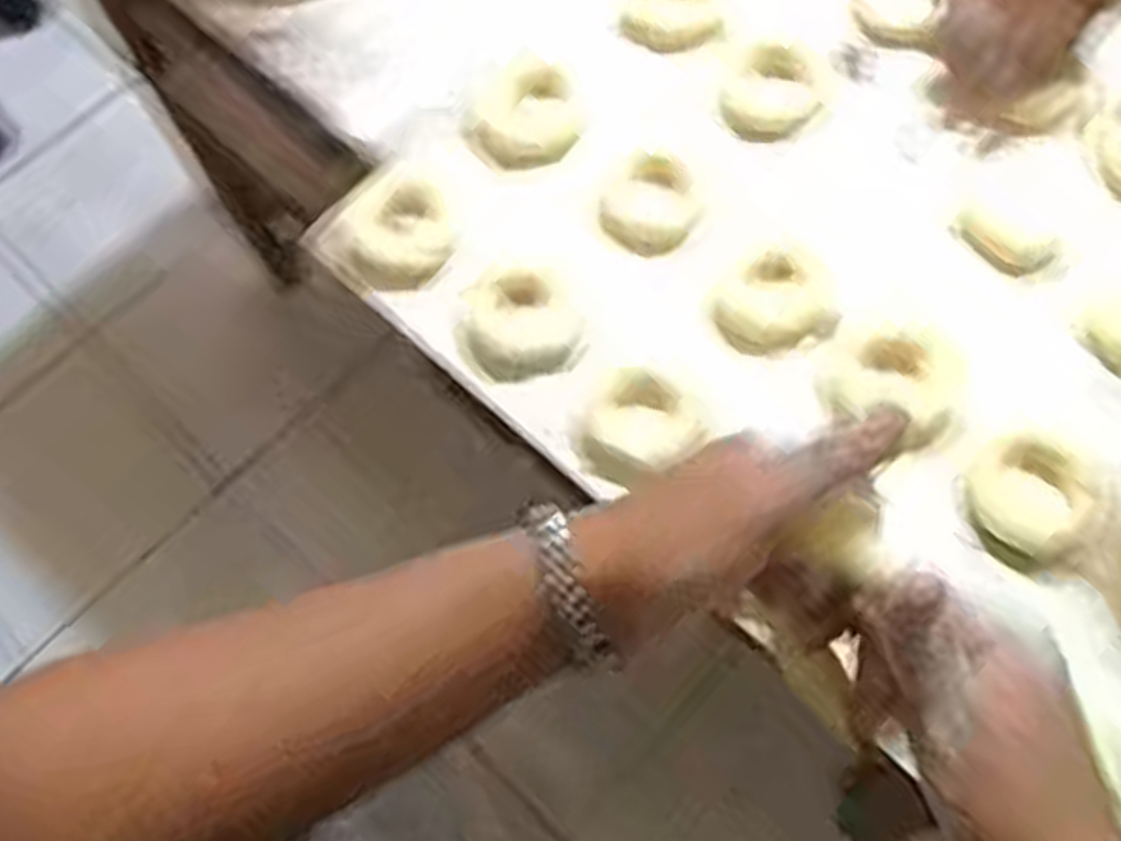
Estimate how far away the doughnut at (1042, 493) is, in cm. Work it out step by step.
Opposite edges: (961, 499), (1105, 499)
Real size ≈ 7.8 cm
Apparent size = 1105 - 961 = 144 px
Focal length ≈ 1290 px
Depth = focal length · real size / apparent size = 1290 · 7.8 / 144 = 69.9 cm
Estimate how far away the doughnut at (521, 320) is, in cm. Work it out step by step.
Opposite edges: (457, 323), (584, 322)
Real size ≈ 7.8 cm
Apparent size = √((584 - 457)² + (323 - 322)²) = 127 px
Depth = focal length · real size / apparent size = 1290 · 7.8 / 127 = 79.2 cm
